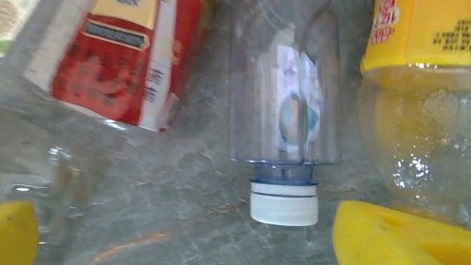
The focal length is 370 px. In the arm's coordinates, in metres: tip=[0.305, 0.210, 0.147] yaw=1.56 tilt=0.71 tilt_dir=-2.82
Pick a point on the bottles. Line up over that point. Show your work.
Bottles: at (284, 44)
Spot straight below the gripper: (246, 184)
Error right in the picture ≈ 0.027 m
Error up in the picture ≈ 0.067 m
Picture right, in the arm's axes = (cos(yaw), sin(yaw)) = (cos(1.56), sin(1.56)) = (0.011, 1.000)
Picture up, in the arm's axes = (-sin(yaw), cos(yaw)) = (-1.000, 0.011)
Move = error right * picture right + error up * picture up = 0.027 * (0.011, 1.000) + 0.067 * (-1.000, 0.011) = (-0.067, 0.028) m
New position = tip + move = (0.305, 0.210) + (-0.067, 0.028) = (0.238, 0.238) m
Distance to move = sqrt((-0.067)^2 + 0.028^2) = 0.073 m
Lined up before moving (within 0.02 m)? 0.073 >= 0.02, so no
